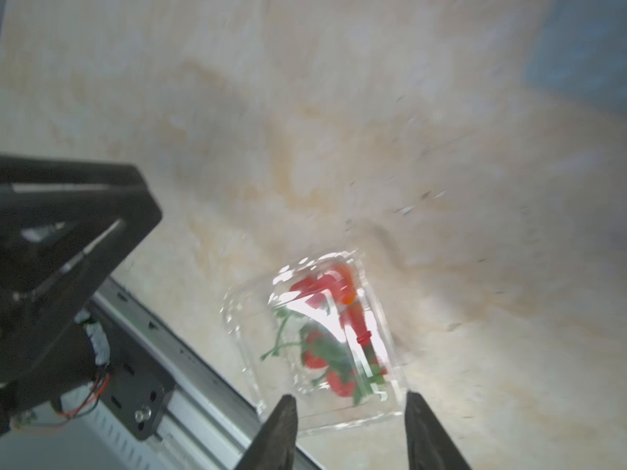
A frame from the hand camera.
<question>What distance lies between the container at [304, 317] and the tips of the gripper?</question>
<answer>Around 10.4 cm</answer>
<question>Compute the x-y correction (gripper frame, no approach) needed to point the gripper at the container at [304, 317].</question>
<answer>3.7 cm left, then 4.3 cm down</answer>
